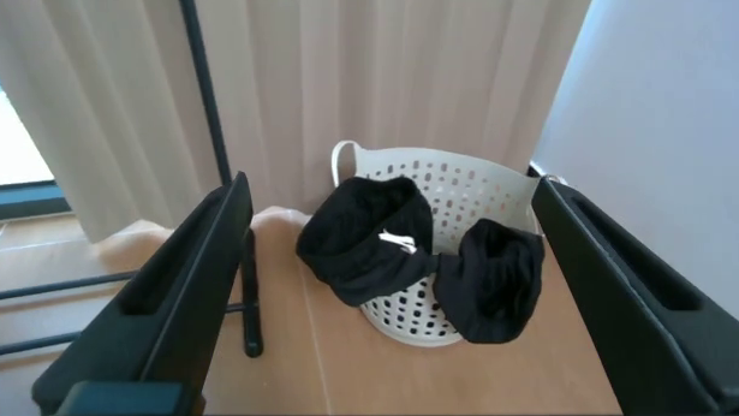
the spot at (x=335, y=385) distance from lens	81.7 centimeters
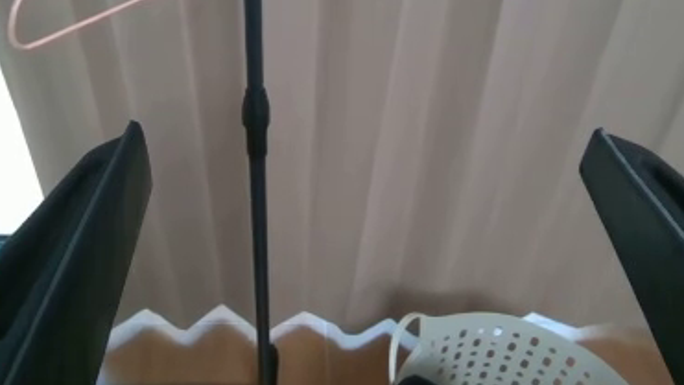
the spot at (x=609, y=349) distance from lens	148.9 centimeters
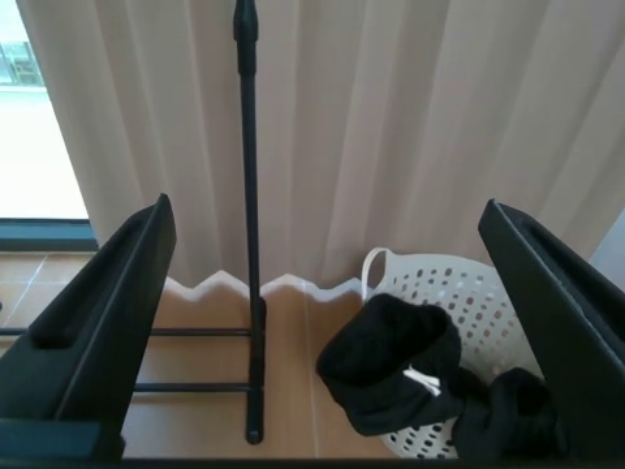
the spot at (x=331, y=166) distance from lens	101.9 centimeters
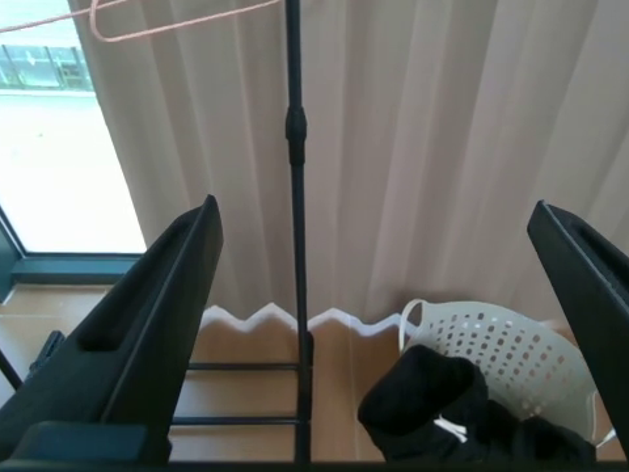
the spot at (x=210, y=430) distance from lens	116.1 centimeters
